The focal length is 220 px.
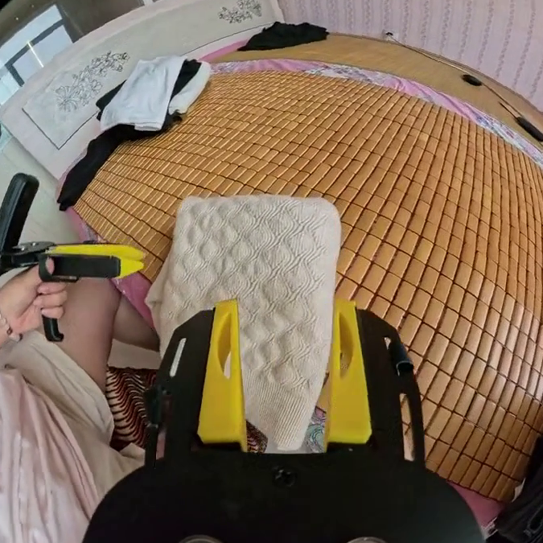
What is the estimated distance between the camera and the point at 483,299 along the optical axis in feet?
0.83

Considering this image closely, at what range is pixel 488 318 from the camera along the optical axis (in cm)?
24.1

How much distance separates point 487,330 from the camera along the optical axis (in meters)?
0.23

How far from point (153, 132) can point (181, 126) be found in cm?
10.6

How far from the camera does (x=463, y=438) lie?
0.18m

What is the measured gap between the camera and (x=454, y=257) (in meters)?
0.29

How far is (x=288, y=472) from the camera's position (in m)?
0.04

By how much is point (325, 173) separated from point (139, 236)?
0.40 metres

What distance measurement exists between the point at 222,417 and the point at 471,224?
47.7cm

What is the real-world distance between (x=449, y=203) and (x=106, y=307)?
772 mm

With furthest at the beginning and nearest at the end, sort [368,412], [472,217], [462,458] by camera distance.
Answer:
[472,217], [462,458], [368,412]

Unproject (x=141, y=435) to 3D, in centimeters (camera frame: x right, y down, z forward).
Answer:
(-24.6, 29.1, 30.7)

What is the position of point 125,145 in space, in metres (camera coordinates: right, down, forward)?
(-0.556, -0.494, 0.700)

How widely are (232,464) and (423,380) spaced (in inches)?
11.94

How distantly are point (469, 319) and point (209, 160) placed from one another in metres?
0.61

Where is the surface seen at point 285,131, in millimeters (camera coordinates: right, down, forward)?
(29, -346, 504)

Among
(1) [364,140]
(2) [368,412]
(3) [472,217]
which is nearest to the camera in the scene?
(2) [368,412]

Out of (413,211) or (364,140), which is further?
(364,140)

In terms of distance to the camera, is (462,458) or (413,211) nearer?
(462,458)

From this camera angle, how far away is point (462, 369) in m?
0.23

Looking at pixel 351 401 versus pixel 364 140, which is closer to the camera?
pixel 351 401

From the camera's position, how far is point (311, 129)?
1.618 ft

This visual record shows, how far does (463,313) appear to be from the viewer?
10.03 inches
